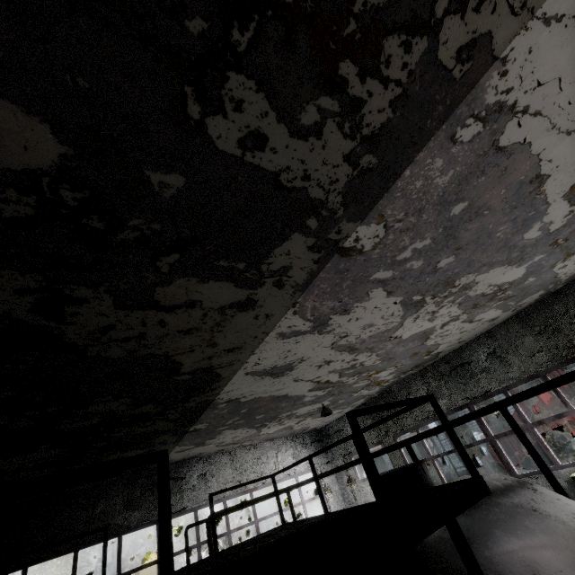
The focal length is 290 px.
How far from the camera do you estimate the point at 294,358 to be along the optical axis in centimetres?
701

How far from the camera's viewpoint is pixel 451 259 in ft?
17.7

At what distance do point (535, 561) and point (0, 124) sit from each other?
5888mm

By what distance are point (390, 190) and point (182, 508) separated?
14.5 m

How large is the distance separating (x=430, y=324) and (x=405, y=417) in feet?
22.3

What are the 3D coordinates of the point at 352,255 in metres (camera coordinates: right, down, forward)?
(0.99, -0.49, 4.38)

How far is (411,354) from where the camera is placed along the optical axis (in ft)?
32.6

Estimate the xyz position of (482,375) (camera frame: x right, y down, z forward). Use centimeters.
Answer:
(708, 317, 1041)

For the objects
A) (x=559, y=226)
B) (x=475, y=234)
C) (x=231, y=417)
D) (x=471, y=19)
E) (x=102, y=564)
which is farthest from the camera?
(x=231, y=417)

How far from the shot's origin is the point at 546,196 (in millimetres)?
4656

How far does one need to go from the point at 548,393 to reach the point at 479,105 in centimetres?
1859

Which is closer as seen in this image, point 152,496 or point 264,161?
point 264,161

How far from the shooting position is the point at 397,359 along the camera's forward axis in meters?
9.99

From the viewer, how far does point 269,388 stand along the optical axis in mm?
8344

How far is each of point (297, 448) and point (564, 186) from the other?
52.5 feet

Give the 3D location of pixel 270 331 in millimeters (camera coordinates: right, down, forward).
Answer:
(-322, 862, 5574)

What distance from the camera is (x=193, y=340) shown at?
499 cm

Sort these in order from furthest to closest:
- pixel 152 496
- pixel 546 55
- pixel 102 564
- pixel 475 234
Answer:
pixel 152 496 > pixel 475 234 > pixel 102 564 > pixel 546 55

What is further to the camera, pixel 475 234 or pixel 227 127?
pixel 475 234

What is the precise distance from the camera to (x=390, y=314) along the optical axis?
21.8 feet

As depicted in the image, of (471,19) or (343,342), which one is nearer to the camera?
(471,19)

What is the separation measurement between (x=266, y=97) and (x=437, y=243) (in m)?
3.75

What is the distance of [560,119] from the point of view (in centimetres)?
345
